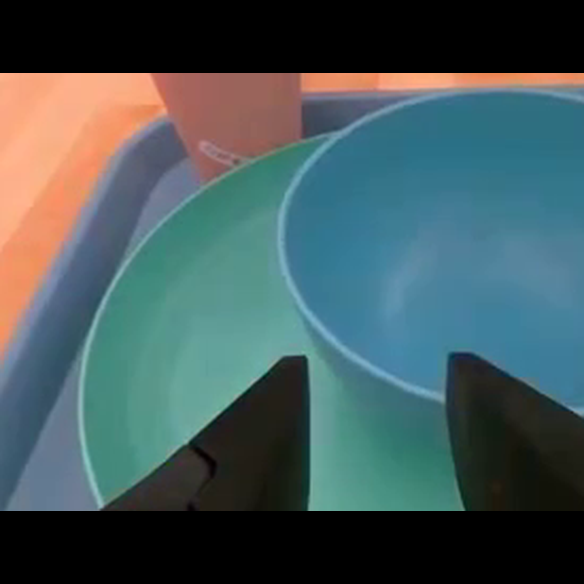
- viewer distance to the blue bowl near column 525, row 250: 26.5 centimetres
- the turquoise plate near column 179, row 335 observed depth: 29.0 centimetres
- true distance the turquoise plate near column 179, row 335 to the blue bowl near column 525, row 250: 14.4 centimetres
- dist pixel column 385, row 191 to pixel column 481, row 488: 18.9 centimetres
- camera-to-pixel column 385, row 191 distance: 26.7 centimetres
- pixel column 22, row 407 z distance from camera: 28.2 centimetres
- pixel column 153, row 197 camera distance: 38.0 centimetres
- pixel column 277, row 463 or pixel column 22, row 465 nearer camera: pixel column 277, row 463
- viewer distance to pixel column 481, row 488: 9.0 centimetres
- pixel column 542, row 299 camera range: 25.8 centimetres
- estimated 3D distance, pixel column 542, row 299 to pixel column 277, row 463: 20.8 centimetres
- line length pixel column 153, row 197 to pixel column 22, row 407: 14.4 centimetres
